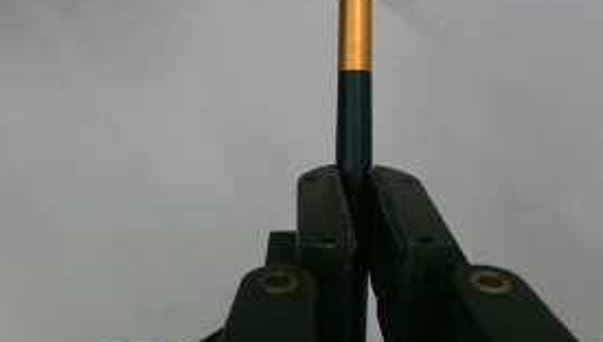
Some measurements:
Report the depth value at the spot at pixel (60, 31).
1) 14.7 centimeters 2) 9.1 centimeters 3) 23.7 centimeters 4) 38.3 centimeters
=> 3
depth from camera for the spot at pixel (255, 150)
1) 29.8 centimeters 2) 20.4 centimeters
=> 2
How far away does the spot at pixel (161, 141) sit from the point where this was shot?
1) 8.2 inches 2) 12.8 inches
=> 1
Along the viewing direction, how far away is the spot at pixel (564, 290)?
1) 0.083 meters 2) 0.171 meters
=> 2
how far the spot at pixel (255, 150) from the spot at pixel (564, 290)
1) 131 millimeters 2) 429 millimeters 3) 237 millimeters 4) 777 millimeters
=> 1
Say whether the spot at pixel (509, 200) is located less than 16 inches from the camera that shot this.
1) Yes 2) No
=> 1
